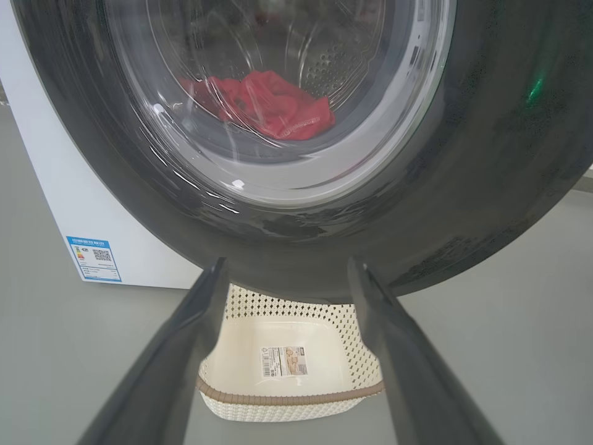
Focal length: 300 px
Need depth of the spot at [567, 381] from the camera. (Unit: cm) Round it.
Its depth is about 60 cm.
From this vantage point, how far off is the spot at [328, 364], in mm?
Somewhere near 535 mm.
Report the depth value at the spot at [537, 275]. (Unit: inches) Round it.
The spot at [537, 275] sits about 34 in away.
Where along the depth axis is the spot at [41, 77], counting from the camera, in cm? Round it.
The spot at [41, 77] sits about 31 cm away.
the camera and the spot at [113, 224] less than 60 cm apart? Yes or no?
yes
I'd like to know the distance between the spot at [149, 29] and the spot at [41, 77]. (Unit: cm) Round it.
It's about 13 cm.
